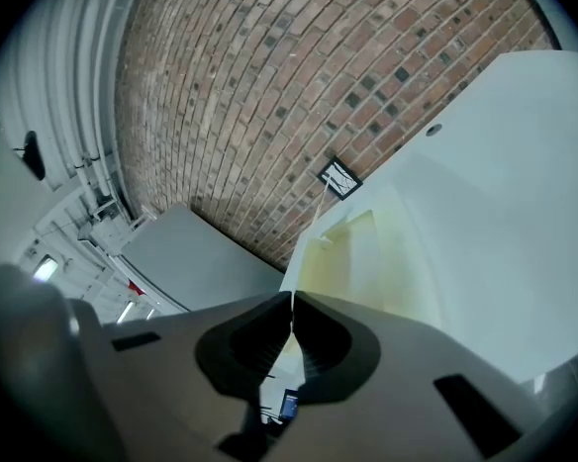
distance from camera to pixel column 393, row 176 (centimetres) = 37.1
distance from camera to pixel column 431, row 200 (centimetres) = 22.2
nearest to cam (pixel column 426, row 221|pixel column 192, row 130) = pixel column 426, row 221
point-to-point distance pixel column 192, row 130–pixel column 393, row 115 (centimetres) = 87.7
